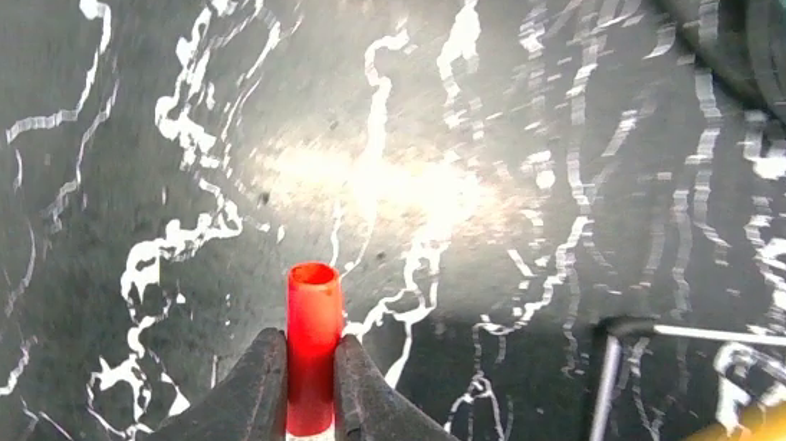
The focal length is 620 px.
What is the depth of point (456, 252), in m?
0.31
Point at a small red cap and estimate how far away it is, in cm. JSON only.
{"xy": [313, 295], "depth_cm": 13.0}
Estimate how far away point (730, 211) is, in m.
0.34
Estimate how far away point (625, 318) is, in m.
0.33
